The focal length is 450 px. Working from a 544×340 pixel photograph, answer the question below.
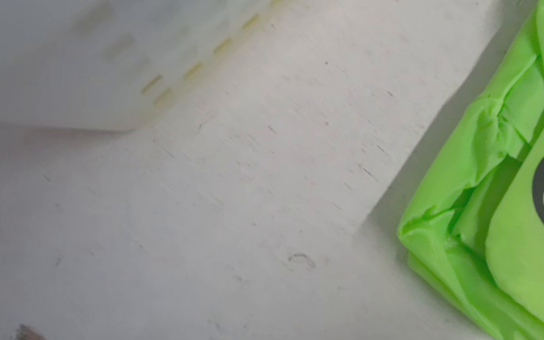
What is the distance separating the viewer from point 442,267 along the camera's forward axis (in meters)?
0.13

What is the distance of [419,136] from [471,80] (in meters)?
0.03

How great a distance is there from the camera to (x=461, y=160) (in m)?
0.13

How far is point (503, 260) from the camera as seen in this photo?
0.12m

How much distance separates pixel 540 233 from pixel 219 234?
9.7 centimetres

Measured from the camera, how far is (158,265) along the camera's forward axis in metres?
0.15

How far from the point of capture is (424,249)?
0.421 feet

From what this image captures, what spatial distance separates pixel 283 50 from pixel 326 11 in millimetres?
21

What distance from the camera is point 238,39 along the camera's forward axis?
6.26 inches

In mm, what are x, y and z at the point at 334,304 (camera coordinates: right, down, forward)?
(21, 39, 142)

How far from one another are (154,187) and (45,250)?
3.3 cm

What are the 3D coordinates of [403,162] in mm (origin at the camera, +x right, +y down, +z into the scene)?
(45, -2, 148)

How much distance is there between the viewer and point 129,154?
155 millimetres

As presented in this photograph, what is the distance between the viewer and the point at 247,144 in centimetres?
15.3

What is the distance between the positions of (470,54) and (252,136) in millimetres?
83

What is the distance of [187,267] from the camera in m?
0.15

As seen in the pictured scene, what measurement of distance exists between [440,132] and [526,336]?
0.221 feet

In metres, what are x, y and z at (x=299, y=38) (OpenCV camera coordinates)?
(0.011, -0.043, 0.158)
